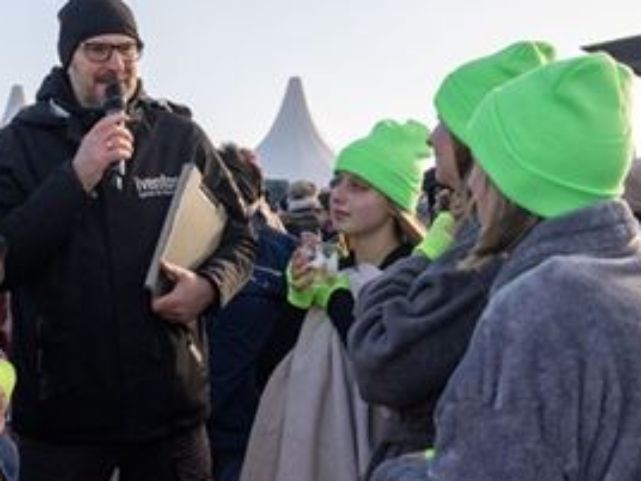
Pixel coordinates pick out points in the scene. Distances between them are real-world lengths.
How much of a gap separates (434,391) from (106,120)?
3.90 feet

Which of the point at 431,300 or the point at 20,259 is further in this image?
the point at 20,259

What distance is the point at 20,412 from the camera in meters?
2.72

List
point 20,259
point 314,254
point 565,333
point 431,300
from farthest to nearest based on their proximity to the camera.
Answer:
point 314,254 > point 20,259 > point 431,300 > point 565,333

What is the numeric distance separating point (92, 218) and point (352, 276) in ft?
2.64

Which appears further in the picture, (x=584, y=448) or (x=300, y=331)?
(x=300, y=331)

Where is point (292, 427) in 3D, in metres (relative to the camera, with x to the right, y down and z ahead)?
(-0.09, 0.56, 2.99)

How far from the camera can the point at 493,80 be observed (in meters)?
2.35

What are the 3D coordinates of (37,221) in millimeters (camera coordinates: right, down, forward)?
(-757, -51, 2591)

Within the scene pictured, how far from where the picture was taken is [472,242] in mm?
2118

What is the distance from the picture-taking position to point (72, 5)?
9.54 feet

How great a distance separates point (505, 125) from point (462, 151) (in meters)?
0.59

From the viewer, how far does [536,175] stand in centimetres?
171

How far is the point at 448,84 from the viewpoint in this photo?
2.38 m

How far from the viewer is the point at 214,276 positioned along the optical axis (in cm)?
295

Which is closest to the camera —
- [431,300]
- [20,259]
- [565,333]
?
[565,333]

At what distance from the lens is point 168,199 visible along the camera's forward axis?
115 inches

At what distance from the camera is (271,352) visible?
3489 millimetres

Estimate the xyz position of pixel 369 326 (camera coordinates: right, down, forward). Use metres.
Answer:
(0.10, 0.19, 2.19)

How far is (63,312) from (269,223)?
2544 millimetres

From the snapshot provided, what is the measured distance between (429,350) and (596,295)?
0.56m

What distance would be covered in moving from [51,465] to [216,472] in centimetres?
208

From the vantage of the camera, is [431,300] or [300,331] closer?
[431,300]
